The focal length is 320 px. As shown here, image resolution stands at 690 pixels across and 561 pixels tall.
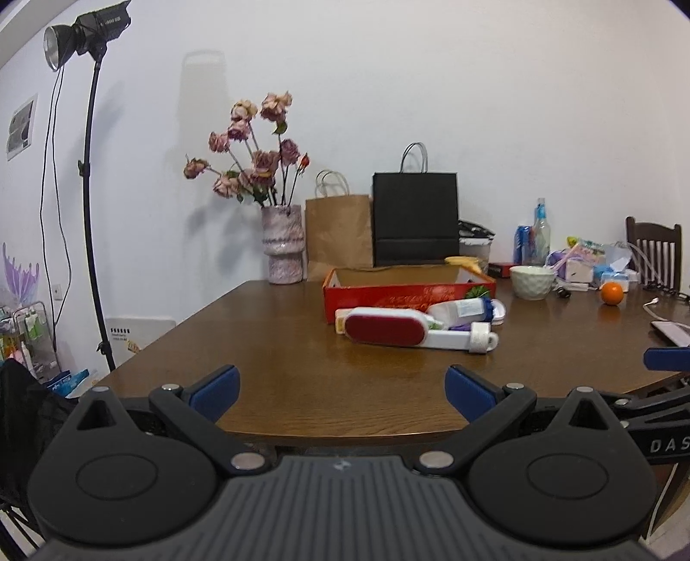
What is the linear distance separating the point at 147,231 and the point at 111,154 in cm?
41.2

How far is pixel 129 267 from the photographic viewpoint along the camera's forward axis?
1.124m

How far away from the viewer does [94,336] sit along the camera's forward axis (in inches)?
47.41

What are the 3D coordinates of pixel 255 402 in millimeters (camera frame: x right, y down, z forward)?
(-102, 132, 345)

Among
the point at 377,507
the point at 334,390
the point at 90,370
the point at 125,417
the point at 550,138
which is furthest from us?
the point at 90,370

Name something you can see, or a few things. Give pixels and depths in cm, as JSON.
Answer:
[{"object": "red cardboard box", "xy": [407, 290], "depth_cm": 57.6}, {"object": "wooden table", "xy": [276, 345], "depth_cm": 50.8}]

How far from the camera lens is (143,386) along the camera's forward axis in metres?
0.367

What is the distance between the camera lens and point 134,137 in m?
1.002

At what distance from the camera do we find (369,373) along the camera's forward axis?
0.410m

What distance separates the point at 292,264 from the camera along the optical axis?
98.1cm

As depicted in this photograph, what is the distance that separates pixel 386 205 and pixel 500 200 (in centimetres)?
42.5

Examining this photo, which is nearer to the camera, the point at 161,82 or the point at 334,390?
the point at 334,390

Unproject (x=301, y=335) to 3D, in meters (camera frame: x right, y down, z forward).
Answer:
(-0.072, 0.082, 0.548)

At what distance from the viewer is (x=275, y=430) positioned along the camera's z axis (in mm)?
295

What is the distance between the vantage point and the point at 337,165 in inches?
39.42

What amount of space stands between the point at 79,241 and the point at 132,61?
85.5 cm

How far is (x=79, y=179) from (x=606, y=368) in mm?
1839
